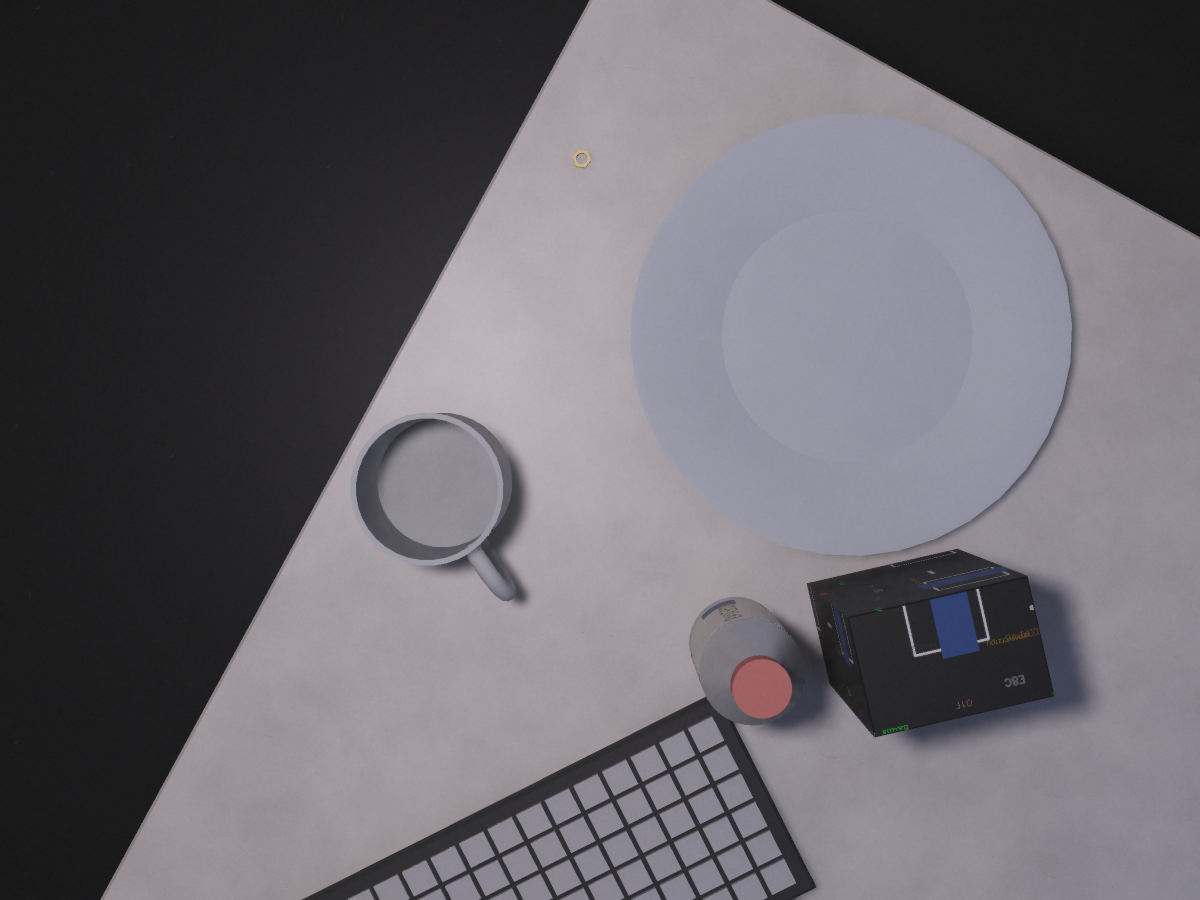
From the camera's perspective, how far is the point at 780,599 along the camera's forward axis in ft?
3.137

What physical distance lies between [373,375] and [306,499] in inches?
5.64

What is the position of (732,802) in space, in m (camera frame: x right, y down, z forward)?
(0.078, 0.209, 0.942)

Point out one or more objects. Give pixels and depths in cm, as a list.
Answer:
- bottle (746, 661): 80.4 cm
- box (930, 640): 79.7 cm

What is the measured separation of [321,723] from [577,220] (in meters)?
0.339

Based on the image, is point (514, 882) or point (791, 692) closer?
point (791, 692)

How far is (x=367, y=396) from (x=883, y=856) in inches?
32.48

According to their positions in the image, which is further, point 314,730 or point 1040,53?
point 1040,53

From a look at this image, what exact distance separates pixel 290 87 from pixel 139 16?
16.8 cm

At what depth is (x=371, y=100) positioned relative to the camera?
1.605m

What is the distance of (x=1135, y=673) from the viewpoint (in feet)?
3.140

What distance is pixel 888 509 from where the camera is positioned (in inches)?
37.08

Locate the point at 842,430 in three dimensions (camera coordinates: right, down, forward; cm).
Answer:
(14.5, -1.2, 95.0)

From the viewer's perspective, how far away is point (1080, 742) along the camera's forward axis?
95.8cm

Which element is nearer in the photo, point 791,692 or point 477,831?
point 791,692

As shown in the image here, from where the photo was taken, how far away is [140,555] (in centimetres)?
161.6

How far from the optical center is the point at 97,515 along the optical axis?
1.615 metres

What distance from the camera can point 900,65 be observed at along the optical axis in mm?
1603
